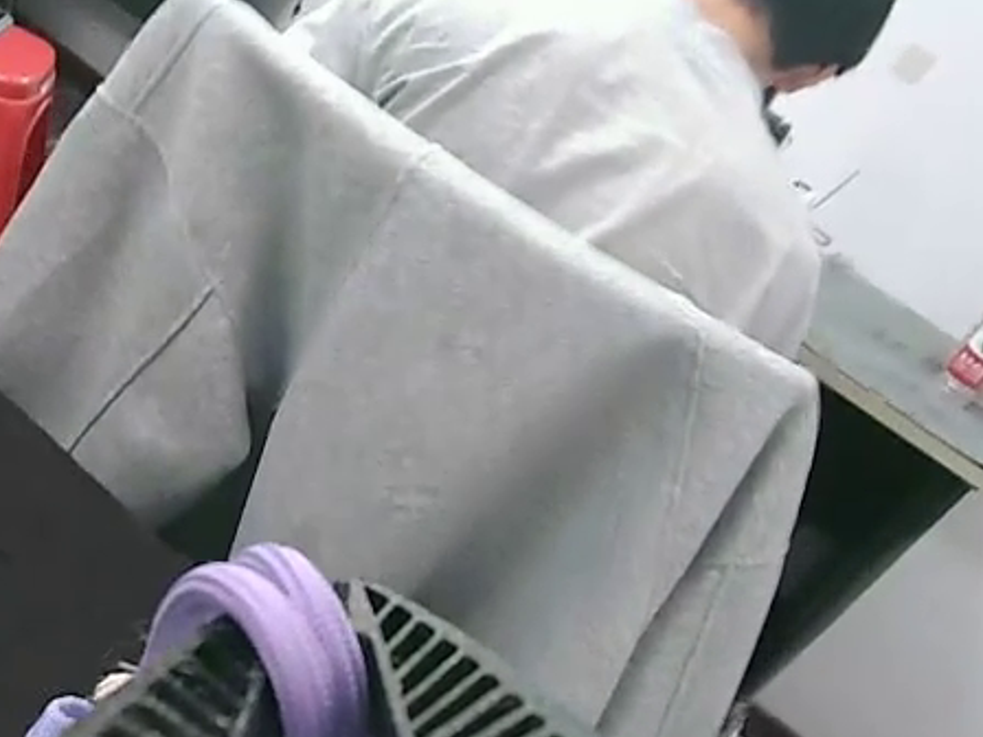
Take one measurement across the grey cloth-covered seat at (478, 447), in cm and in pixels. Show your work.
Real size ≈ 52.7 cm
Endpoints: (47, 165), (758, 630)
Size in the image = √((758 - 47)² + (630 - 165)²) = 850 px
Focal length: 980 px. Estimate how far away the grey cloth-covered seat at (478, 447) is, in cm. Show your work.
Depth = focal length × real size / size in the image = 980 × 52.7 / 850 = 60.8 cm
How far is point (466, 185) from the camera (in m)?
0.535
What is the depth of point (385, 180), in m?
0.550
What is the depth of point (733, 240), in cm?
70.0
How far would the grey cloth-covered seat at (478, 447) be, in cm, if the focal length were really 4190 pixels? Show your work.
Depth = focal length × real size / size in the image = 4190 × 52.7 / 850 = 259.8 cm
